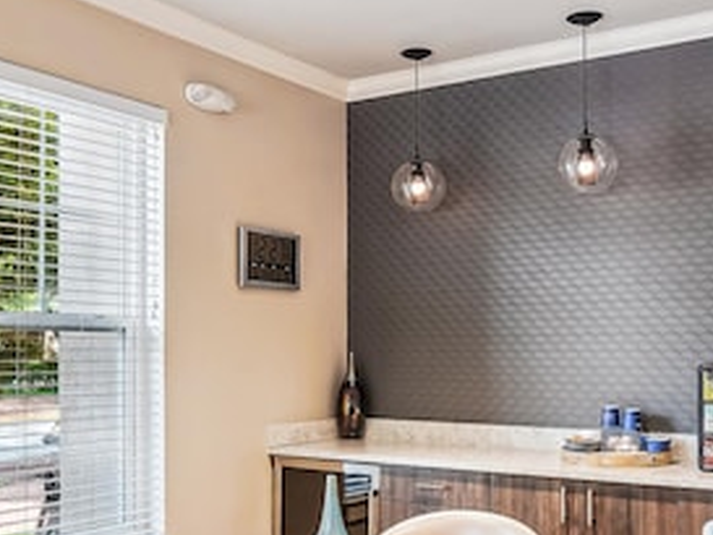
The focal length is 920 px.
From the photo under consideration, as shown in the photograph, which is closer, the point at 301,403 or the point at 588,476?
the point at 588,476

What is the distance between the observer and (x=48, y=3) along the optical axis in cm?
346

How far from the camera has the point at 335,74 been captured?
477 cm

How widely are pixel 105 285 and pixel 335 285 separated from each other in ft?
4.90

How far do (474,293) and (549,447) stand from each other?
2.73 feet

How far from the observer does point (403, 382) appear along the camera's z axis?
470cm

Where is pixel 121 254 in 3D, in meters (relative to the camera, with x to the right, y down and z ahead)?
(-0.94, -0.05, 3.70)

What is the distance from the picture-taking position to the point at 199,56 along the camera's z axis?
4.08 meters

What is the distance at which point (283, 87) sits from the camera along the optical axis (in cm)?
455

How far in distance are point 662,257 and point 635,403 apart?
0.64 meters

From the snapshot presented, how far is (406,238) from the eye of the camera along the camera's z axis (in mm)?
4745

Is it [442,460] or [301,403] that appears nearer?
[442,460]

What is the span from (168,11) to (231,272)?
111 cm

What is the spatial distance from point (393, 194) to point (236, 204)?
788mm

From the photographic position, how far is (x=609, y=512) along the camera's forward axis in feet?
11.3

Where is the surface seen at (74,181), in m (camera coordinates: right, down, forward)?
(-1.07, -0.32, 3.54)

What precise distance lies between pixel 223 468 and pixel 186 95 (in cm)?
162

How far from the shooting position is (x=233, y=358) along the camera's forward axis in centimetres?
414

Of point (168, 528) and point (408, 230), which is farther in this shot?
point (408, 230)

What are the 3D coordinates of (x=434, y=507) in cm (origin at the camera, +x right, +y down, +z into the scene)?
(33, 101, 381)

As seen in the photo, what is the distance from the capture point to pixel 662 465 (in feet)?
12.1
